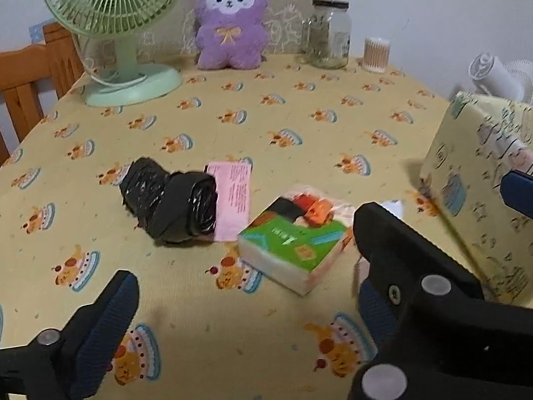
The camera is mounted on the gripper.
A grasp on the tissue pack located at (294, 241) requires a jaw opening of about 5.7 centimeters.
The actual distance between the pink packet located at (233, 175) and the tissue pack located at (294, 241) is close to 10.1 centimeters.
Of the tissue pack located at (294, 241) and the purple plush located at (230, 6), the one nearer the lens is the tissue pack.
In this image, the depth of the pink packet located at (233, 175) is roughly 26.6 centimeters.
